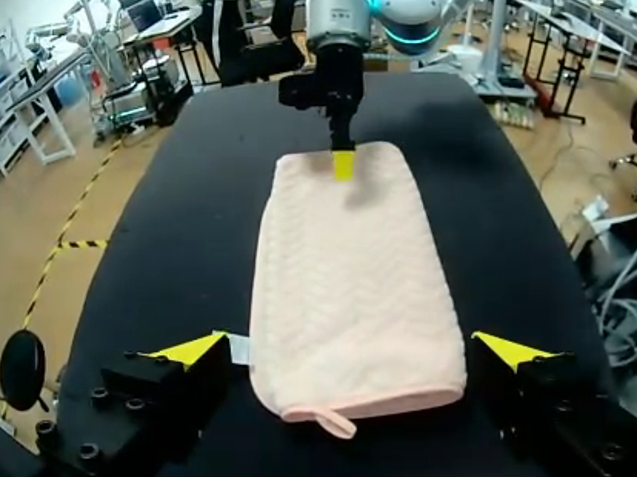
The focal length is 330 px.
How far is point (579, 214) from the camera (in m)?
1.29
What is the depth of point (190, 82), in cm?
229.3
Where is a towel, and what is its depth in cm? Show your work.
Pixel: (357, 265)
Edge pixels: (250, 306), (445, 277)
Size in the image = √((445 − 250)² + (306 − 277)²) = 197 px
Real size ≈ 20.3 cm
Depth = focal length × real size ÷ size in the image = 330 × 20.3 ÷ 197 = 34.0 cm
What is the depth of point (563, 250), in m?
0.36
